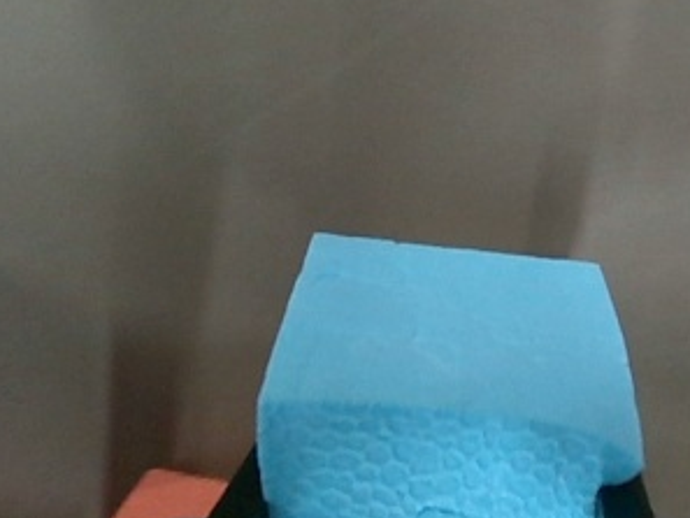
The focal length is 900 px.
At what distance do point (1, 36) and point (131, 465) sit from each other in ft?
0.38

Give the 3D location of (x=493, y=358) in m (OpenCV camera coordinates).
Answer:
(0.024, 0.016, 0.144)

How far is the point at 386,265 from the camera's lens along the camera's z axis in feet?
0.55

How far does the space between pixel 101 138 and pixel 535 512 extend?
0.14 m

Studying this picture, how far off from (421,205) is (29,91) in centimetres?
9.7

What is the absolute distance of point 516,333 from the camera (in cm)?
15.1

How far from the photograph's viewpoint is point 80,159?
0.23 metres

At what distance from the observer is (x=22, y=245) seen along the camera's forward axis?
0.24 meters

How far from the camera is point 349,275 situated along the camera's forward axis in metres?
0.16

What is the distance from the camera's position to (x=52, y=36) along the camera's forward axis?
8.62 inches

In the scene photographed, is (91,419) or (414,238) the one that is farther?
(91,419)

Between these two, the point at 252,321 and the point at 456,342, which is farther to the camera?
the point at 252,321

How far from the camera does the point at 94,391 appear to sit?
0.25 metres

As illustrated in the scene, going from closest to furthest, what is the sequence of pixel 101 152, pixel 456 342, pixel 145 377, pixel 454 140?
pixel 456 342
pixel 454 140
pixel 101 152
pixel 145 377

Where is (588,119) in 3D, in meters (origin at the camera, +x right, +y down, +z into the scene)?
(0.055, -0.031, 0.197)

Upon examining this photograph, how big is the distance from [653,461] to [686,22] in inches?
4.37

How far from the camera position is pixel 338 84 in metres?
0.21
